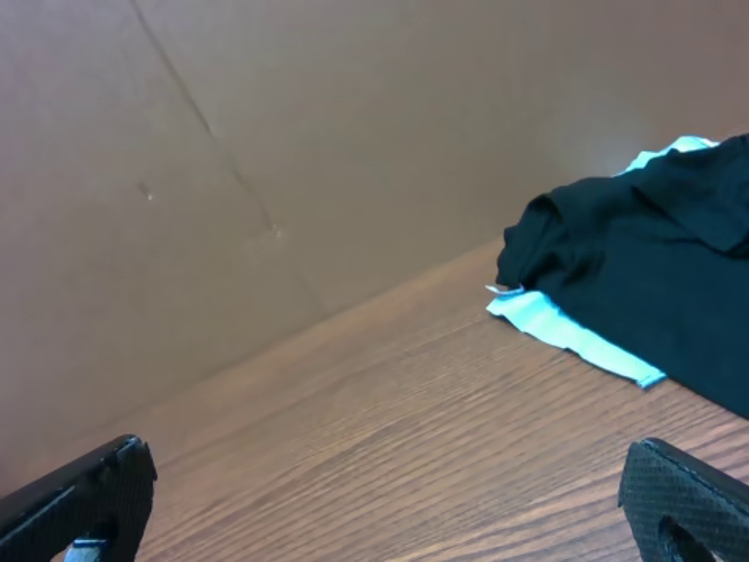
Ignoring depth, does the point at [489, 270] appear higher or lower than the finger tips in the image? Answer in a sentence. The point at [489, 270] is higher in the image.
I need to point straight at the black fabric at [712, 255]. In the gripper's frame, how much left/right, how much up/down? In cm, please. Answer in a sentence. Move the gripper 23.4 centimeters right and 6.4 centimeters down.
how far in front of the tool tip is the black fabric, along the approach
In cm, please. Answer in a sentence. That'd be 26.9 centimeters.
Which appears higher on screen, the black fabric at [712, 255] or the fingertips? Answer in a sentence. In the picture, the black fabric at [712, 255] appears higher than the fingertips.
